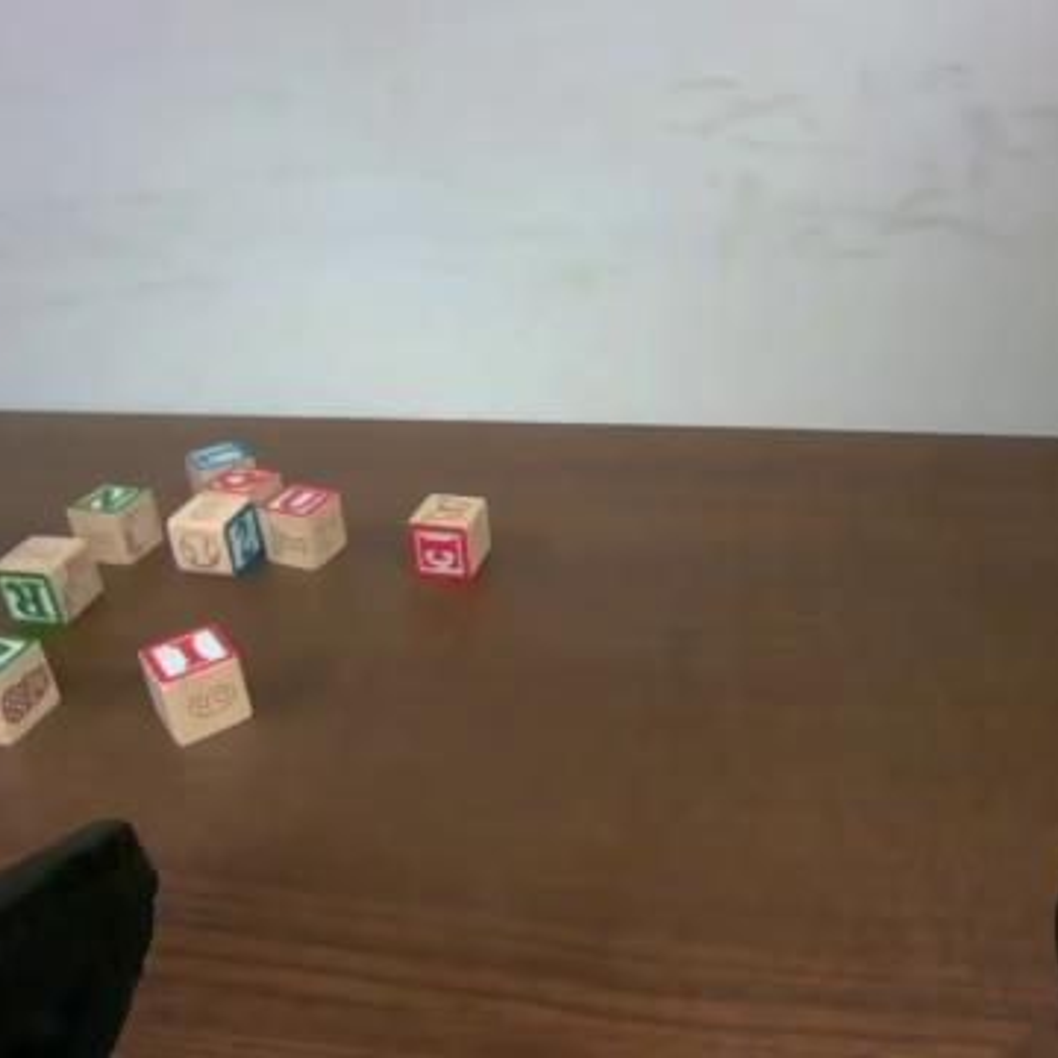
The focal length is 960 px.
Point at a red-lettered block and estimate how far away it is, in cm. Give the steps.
Position in the image: (192, 665)
Edge pixels: (179, 637), (216, 733)
Span in pixels = √((216 - 179)² + (733 - 637)²) = 103 px
Actual span ≈ 4.0 cm
Distance = focal length · actual span / span in pixels = 960 · 4.0 / 103 = 37.3 cm
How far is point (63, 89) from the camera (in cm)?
56.6
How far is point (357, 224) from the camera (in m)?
0.59
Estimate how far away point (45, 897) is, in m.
0.08
